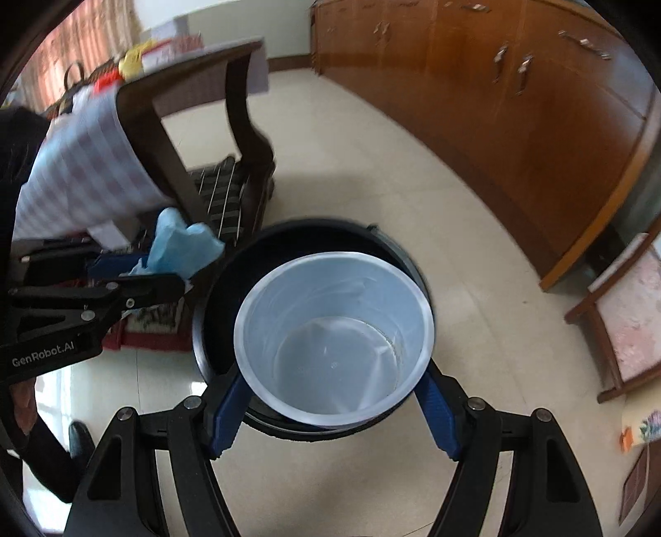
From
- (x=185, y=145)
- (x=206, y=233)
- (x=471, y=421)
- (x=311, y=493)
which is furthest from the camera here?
(x=185, y=145)

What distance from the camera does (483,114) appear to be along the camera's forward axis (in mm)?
526

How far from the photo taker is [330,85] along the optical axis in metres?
1.442

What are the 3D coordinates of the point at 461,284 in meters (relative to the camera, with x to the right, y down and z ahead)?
(0.296, 0.001, 0.534)

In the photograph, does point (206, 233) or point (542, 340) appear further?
point (542, 340)

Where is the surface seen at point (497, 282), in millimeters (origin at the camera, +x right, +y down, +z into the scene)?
(410, -5, 539)

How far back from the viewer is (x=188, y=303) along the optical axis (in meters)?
0.321

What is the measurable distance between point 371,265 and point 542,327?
62.3 cm

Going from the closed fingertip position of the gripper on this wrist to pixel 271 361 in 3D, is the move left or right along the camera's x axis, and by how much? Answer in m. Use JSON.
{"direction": "left", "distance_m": 0.033}

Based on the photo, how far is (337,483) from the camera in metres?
0.327

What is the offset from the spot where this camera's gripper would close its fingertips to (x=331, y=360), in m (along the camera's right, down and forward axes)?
(-0.002, 0.002, -0.003)

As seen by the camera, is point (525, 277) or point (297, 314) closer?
point (297, 314)

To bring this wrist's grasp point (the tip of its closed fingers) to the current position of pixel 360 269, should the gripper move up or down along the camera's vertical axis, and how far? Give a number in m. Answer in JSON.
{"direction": "up", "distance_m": 0.044}

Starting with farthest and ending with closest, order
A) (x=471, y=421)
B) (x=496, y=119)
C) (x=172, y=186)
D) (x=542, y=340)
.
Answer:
(x=496, y=119), (x=542, y=340), (x=172, y=186), (x=471, y=421)

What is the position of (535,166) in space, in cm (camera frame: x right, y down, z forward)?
(51.7, -30.3, 44.1)

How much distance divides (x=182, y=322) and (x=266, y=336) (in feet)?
1.115

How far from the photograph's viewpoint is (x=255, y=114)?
1108 mm

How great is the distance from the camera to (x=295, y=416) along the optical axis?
0.072 m

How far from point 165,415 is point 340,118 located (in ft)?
4.224

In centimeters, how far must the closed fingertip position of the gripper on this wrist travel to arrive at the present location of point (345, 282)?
3.8

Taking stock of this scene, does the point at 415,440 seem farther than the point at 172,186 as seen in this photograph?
Yes

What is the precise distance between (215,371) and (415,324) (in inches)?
7.27

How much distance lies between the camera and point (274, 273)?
0.120m

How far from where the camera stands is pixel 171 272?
121 millimetres

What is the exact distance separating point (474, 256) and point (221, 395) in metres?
0.657

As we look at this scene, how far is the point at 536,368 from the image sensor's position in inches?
16.38

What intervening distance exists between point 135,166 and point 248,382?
0.173 metres
